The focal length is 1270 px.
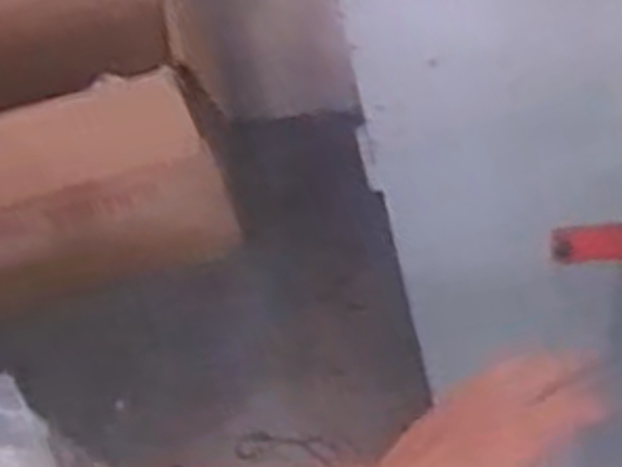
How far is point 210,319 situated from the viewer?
190.5cm

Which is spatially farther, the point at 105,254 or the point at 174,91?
the point at 105,254

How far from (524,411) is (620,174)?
13.40 inches

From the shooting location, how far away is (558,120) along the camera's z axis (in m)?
0.899

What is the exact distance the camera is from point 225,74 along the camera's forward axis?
222.3cm

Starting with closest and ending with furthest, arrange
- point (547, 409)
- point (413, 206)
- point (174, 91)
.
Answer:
point (547, 409), point (413, 206), point (174, 91)

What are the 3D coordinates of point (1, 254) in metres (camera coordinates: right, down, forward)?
(-0.454, 0.031, 1.867)

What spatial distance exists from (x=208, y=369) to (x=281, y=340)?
117 millimetres

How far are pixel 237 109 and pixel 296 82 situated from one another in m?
0.121

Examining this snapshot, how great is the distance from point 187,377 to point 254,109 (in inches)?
24.64

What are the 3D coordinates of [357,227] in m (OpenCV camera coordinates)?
(0.073, -0.010, 1.993)

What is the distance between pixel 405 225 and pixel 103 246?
980mm

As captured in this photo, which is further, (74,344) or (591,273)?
(74,344)

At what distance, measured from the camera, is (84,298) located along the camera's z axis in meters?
1.945

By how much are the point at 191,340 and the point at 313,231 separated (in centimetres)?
27.4

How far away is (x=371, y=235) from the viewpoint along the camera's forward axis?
77.92 inches

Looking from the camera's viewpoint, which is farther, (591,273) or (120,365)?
(120,365)

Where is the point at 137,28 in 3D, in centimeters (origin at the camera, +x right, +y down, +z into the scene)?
(-25.4, -29.9, 187.5)

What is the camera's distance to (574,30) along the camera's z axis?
32.88 inches

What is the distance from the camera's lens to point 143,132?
1.757 meters

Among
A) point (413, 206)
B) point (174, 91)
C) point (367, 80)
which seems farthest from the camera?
point (174, 91)

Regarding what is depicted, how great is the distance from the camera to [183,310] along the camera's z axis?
6.358 feet

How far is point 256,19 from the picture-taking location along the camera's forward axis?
7.029ft
